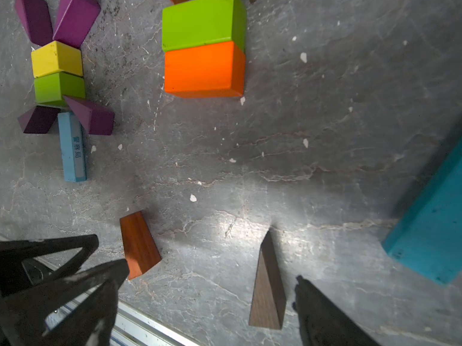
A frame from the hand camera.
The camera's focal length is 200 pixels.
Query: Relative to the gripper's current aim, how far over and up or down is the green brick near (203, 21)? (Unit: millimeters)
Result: left: 6 mm; up: 115 mm
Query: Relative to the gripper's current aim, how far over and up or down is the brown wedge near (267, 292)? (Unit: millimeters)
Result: right: 41 mm; down: 50 mm
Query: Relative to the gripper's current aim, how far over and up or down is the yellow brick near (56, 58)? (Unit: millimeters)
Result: left: 178 mm; up: 96 mm
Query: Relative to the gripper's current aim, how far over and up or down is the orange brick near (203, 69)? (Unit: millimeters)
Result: left: 6 mm; up: 85 mm
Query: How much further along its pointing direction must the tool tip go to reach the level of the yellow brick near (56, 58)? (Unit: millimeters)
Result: around 196 mm
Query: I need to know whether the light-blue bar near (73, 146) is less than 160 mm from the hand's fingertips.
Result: no
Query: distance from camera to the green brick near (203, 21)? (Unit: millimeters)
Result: around 144 mm
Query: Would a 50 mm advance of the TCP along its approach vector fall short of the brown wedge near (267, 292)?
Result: no
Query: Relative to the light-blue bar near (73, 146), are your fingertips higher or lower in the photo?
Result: lower
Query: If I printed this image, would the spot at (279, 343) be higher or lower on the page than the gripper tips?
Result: lower
